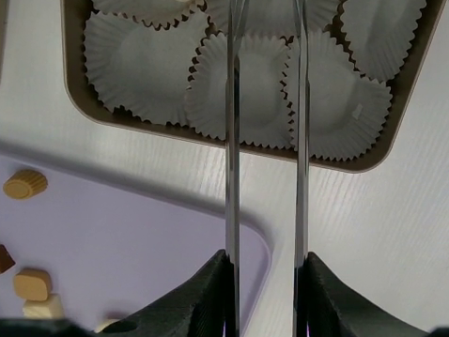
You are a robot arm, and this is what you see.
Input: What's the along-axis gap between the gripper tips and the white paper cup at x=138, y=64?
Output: 143 millimetres
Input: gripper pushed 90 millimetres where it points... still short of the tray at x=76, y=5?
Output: yes
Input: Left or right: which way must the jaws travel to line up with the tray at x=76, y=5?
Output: left
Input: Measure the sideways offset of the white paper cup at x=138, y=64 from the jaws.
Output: left 85 millimetres
